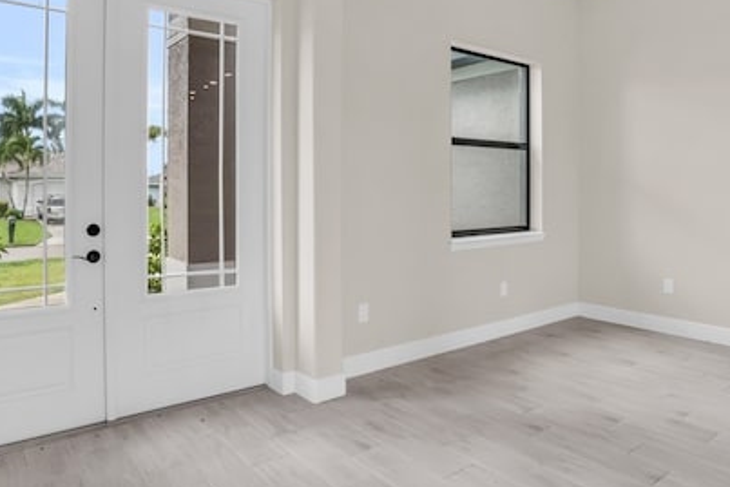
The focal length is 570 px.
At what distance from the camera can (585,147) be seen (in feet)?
17.2

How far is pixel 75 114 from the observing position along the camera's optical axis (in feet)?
9.04

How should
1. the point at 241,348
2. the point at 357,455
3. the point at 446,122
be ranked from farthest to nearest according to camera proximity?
1. the point at 446,122
2. the point at 241,348
3. the point at 357,455

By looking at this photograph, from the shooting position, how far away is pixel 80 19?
272 centimetres

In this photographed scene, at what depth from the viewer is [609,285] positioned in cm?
516

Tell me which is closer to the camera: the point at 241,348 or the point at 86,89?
the point at 86,89

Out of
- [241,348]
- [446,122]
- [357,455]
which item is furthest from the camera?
[446,122]

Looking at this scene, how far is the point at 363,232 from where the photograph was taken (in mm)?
3772

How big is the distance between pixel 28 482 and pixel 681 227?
461cm

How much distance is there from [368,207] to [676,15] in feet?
9.96

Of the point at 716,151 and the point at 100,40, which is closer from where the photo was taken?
the point at 100,40

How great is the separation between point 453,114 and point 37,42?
289 cm

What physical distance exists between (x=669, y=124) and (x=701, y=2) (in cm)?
96

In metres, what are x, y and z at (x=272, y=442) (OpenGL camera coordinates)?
(-0.44, -0.93, -2.83)

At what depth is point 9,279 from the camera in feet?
8.80

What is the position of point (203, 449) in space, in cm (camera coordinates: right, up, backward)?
(-74, -94, -275)

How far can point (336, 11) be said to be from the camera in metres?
3.22

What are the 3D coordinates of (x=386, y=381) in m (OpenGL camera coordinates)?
(0.14, -0.85, -3.71)

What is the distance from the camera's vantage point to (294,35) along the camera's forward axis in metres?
3.25

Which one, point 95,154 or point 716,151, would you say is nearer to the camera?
point 95,154

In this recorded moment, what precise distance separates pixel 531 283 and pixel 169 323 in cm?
306

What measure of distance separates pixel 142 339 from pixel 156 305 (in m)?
0.19

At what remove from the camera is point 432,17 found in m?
4.00
